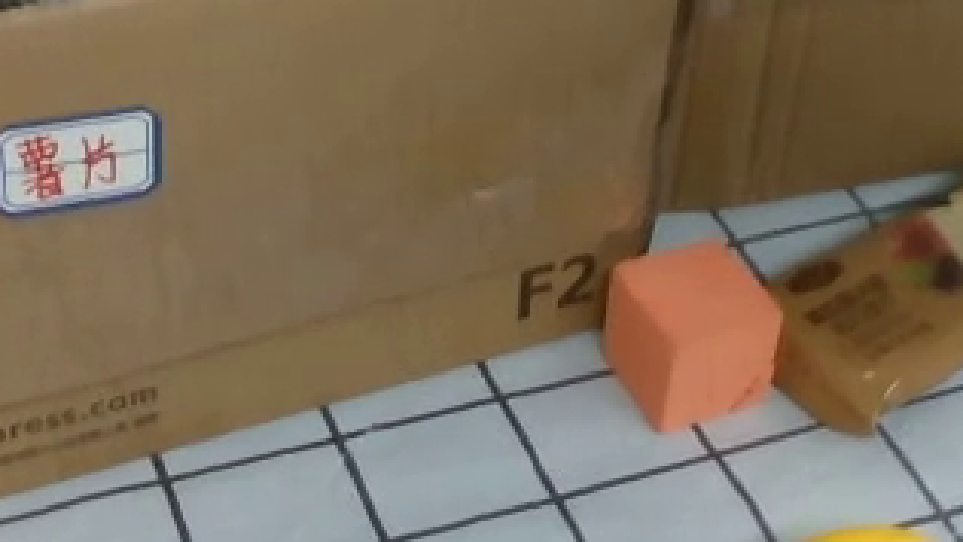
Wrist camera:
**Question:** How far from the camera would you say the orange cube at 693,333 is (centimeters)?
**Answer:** 50.6

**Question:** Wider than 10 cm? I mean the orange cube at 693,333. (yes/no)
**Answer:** No

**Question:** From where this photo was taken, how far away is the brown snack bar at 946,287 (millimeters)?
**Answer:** 551

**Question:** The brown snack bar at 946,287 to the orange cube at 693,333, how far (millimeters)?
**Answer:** 93

